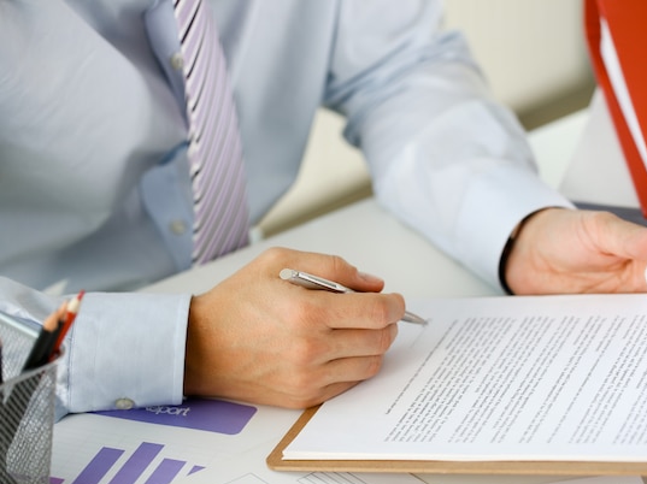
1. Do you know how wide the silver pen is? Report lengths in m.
0.008 metres.
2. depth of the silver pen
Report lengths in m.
1.067 metres.
